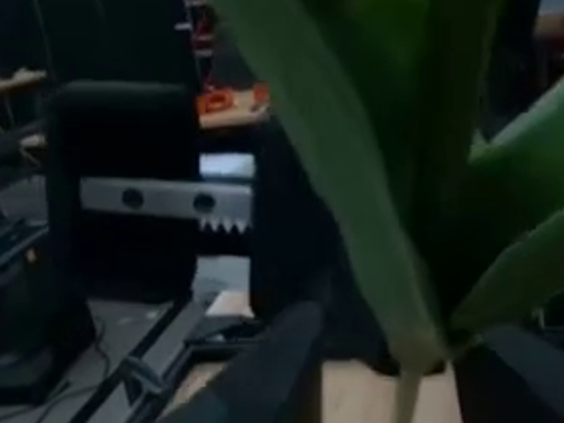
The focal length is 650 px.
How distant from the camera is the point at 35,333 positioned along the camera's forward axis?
8.228 feet

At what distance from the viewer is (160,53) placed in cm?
433.2

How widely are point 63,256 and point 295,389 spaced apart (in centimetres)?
13.6

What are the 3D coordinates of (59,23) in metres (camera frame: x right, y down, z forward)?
(-1.439, -1.229, 4.409)

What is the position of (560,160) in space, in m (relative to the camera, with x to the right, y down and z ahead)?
(0.037, -0.007, 0.083)

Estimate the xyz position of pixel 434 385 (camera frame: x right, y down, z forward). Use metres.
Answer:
(0.156, 0.177, 0.649)

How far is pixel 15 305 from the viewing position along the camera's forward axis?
7.939ft

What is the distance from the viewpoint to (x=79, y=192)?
0.622 ft

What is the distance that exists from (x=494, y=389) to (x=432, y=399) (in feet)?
1.899

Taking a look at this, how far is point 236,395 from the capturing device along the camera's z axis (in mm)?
72

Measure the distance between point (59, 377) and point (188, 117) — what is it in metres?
2.649

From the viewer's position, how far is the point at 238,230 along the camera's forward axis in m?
0.189

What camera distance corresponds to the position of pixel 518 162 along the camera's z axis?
0.086 m

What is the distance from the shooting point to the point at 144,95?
0.600 ft

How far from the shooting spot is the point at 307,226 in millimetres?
169
